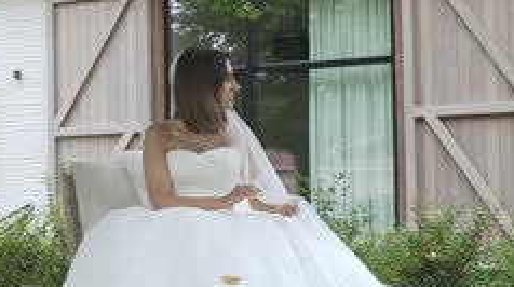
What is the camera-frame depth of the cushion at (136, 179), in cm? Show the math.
Opposite edges: (127, 150), (136, 205)
Actual span across the line of sight ≈ 31.6 cm
Apparent span = √((136 − 127)² + (205 − 150)²) = 56 px
Focal length ≈ 1180 px
Distance from the camera = focal length × actual span / apparent span = 1180 × 31.6 / 56 = 665.9 cm
